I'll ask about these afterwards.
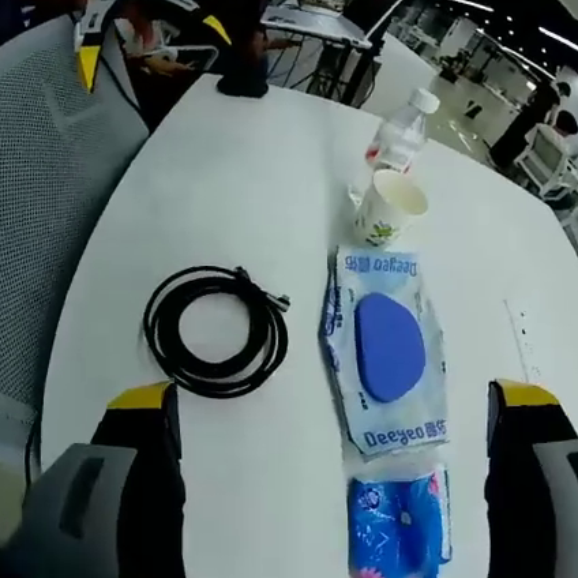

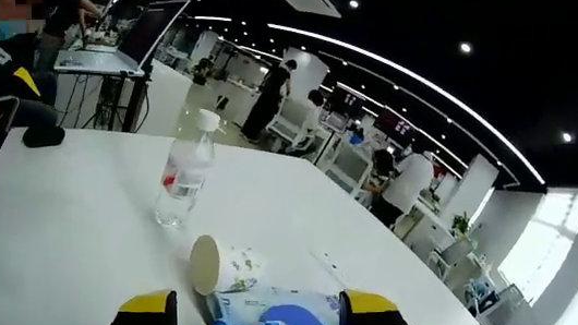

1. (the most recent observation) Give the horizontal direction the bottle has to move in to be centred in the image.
Right.
